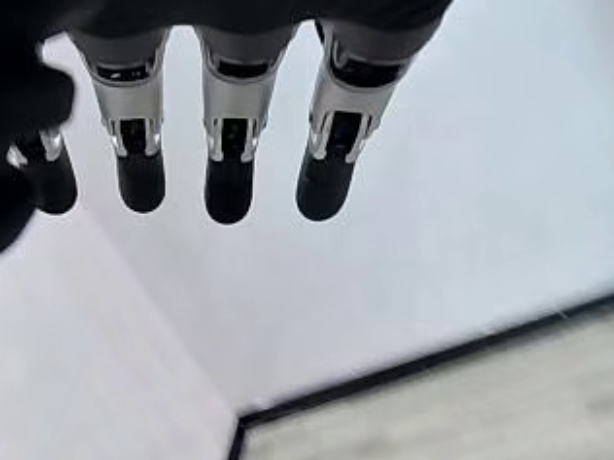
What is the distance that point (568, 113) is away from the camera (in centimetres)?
110.3

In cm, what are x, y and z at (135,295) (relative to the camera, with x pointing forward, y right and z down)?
(128.7, -36.6, 13.6)

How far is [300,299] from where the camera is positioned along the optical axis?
4.178 feet

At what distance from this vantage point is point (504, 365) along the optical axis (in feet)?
3.749

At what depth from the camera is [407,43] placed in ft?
0.391

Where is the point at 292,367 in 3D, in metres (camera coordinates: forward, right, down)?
(1.335, -0.027, 0.298)

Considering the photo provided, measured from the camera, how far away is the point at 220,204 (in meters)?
0.207

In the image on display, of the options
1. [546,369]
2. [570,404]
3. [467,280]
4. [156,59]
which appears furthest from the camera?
[467,280]

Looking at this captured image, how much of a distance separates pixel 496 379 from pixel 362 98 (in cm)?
106.4

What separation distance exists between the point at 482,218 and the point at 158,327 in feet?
2.179

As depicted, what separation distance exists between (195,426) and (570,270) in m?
0.748

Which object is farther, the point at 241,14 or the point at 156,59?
the point at 156,59

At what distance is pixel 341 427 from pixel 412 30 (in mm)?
1191

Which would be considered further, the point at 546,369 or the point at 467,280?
the point at 467,280

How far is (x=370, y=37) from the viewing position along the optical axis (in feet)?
0.373

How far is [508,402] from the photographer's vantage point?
3.462ft

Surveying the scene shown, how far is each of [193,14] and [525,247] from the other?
3.820ft

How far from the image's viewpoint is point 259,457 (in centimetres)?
128.0

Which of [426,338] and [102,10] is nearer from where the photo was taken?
[102,10]

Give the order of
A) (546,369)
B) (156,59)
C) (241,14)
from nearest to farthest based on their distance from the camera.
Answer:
(241,14)
(156,59)
(546,369)

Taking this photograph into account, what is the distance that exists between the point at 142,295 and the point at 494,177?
71.3 cm

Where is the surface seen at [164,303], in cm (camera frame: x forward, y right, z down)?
(131.8, -30.9, 15.6)

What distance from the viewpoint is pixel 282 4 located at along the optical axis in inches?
3.39
